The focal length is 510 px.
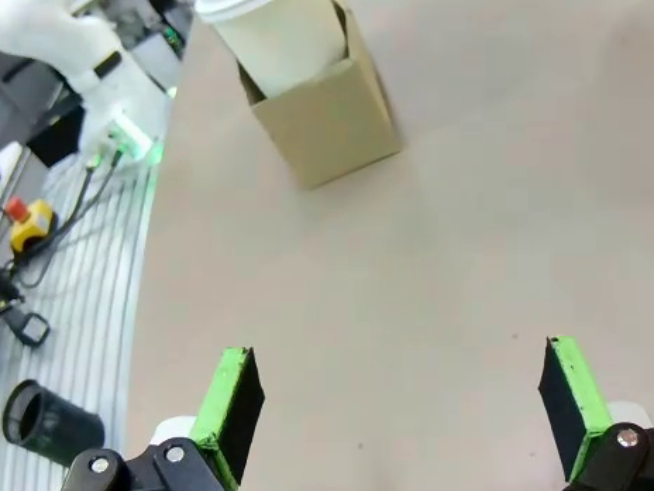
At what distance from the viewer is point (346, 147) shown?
384mm

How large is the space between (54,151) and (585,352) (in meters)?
2.435

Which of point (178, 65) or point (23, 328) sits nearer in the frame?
point (23, 328)

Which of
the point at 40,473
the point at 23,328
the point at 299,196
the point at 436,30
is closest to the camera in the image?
the point at 299,196

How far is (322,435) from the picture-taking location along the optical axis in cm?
28.4

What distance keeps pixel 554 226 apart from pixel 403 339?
0.115 m

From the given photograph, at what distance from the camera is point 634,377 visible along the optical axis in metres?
0.221

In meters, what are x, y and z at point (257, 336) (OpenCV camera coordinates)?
(-0.048, 0.062, 0.348)

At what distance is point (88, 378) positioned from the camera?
0.624 m

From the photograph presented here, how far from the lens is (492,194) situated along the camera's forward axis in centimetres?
32.9

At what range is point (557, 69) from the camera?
0.369 m

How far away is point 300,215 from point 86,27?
1.910ft

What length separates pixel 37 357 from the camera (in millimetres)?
694

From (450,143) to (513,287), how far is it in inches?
5.37

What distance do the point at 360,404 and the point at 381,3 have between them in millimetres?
464

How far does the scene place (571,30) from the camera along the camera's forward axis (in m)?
0.391

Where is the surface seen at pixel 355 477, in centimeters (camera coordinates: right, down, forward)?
(1.4, 12.6, 26.0)

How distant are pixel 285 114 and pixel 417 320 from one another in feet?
0.557

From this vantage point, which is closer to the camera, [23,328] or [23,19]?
[23,19]

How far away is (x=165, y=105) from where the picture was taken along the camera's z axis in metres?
0.881

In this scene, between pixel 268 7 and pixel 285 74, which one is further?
pixel 285 74

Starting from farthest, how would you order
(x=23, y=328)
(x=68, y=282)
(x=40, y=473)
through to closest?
(x=68, y=282), (x=23, y=328), (x=40, y=473)

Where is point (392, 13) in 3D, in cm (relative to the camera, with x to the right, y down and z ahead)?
(7.0, -25.9, 53.2)
